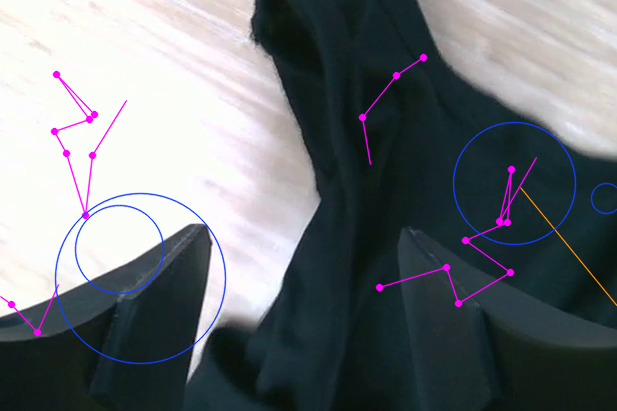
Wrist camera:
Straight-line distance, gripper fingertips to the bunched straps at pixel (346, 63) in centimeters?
7.0 cm
